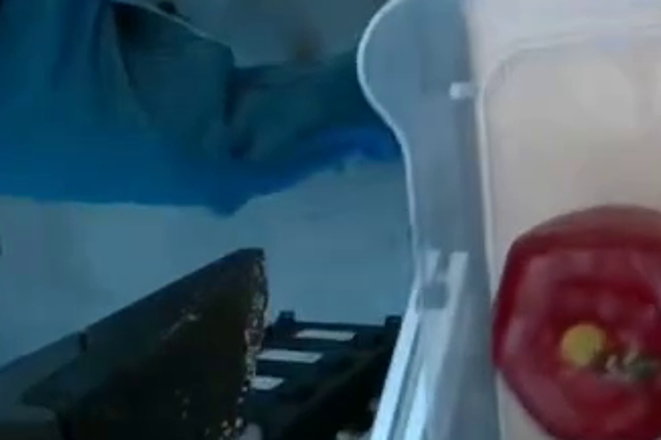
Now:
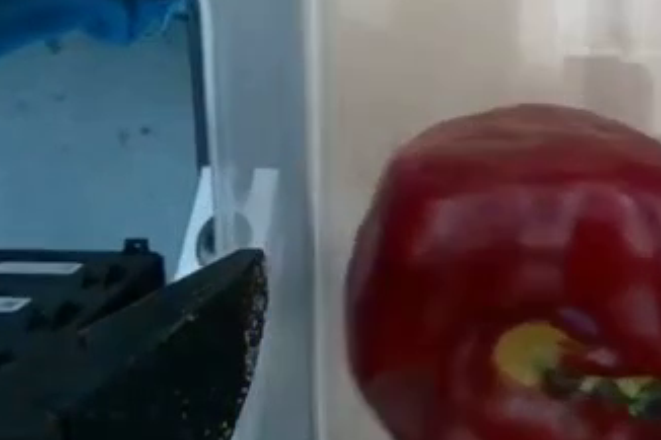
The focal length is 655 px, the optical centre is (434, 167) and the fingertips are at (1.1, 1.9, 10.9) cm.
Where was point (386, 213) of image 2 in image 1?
[507, 271]
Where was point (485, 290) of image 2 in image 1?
[555, 309]
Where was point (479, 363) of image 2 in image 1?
[553, 353]
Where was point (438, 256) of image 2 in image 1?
[530, 292]
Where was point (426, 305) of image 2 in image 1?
[523, 321]
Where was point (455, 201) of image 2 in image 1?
[540, 259]
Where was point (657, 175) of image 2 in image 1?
out of view
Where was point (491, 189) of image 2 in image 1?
[561, 250]
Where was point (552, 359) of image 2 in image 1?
[595, 348]
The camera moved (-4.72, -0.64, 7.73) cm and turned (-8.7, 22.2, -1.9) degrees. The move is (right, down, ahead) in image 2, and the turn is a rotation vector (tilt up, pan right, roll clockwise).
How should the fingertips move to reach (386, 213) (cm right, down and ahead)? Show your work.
In image 1: (507, 271)
Lens distortion: small
With the camera's turn undone = (507, 271) rotated by (8.7, -22.2, 1.9) degrees = (246, 169)
Shift in x = 246 - 386 = -140 px
Pixels from centre = 246 - 434 = -188 px
Depth = (focal length * move right - pixels from centre * move ahead) / shift = (655 * (-4.72) - (-188) * 7.73) / (-140) = (-3091.6 - (-1453.24)) / (-140) = -1638.36 / (-140) = 11.7 cm
Right of the camera = (x - centre x) * depth / focal length = (386 - 434) * 11.7 / 655 = -0.9 cm
Down from the camera = (y - centre y) * depth / focal length = (213 - 167) * 11.7 / 655 = 0.8 cm
From the fingertips = (right, down, depth) - fingertips = (-0.9, 0.8, 11.7) - (1.1, 1.9, 10.9) = (-2.0, -1.1, 0.8) cm
Between the fingers? maybe
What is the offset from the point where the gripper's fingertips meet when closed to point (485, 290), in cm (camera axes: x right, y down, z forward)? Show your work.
In image 1: (555, 309)
Lens distortion: small
With the camera's turn undone = (555, 309) rotated by (8.7, -22.2, 1.9) degrees = (295, 206)
Shift in x = 295 - 485 = -190 px
Pixels from centre = 295 - 434 = -139 px
Depth = (focal length * move right - pixels from centre * move ahead) / shift = (655 * (-4.72) - (-139) * 7.73) / (-190) = (-3091.6 - (-1074.47)) / (-190) = -2017.13 / (-190) = 10.6 cm
Right of the camera = (x - centre x) * depth / focal length = (485 - 434) * 10.6 / 655 = 0.8 cm
Down from the camera = (y - centre y) * depth / focal length = (290 - 167) * 10.6 / 655 = 2.0 cm
From the fingertips = (right, down, depth) - fingertips = (0.8, 2.0, 10.6) - (1.1, 1.9, 10.9) = (-0.3, 0.1, -0.3) cm
Between the fingers? yes
